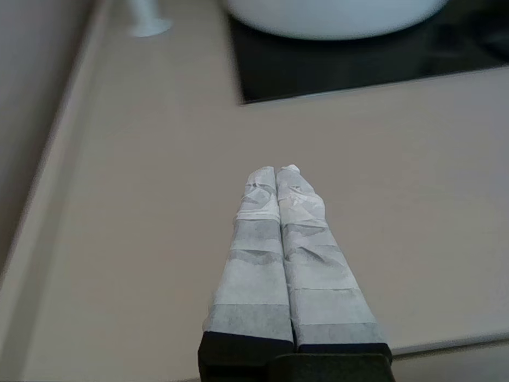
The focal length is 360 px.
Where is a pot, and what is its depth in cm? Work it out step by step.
Position in the image: (331, 17)
Edges: (239, 20), (423, 20)
Size in pixels = 423 - 239 = 184 px
Physical size ~ 24.1 cm
Depth = focal length * physical size / size in pixels = 360 * 24.1 / 184 = 47.2 cm
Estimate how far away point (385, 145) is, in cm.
34.3
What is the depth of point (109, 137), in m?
0.377
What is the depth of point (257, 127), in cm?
36.9
